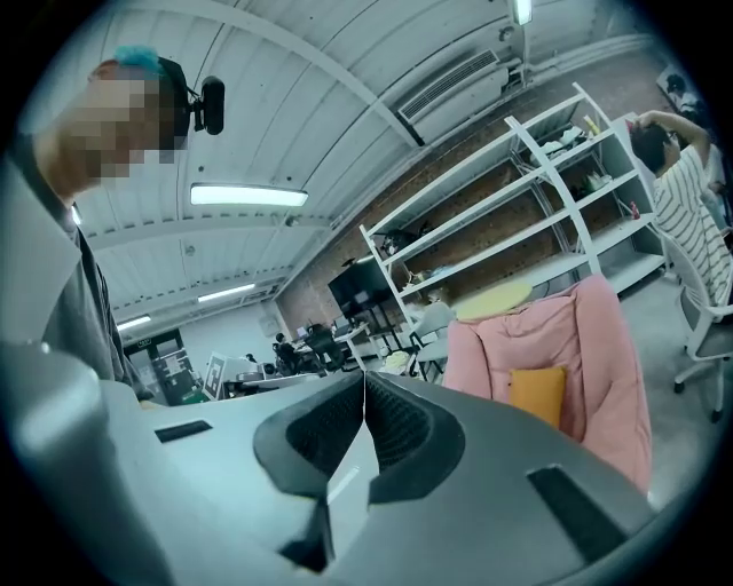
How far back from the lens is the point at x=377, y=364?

From the look of it, the point at x=377, y=364 is 3.17 meters from the camera.

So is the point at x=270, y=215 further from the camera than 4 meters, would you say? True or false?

false

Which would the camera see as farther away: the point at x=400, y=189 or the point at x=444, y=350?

From the camera's viewpoint, the farther of the point at x=400, y=189 and the point at x=444, y=350 is the point at x=400, y=189.

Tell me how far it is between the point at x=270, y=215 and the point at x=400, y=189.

The Euclidean distance from the point at x=270, y=215 to the point at x=400, y=189 measures 2.06 meters.

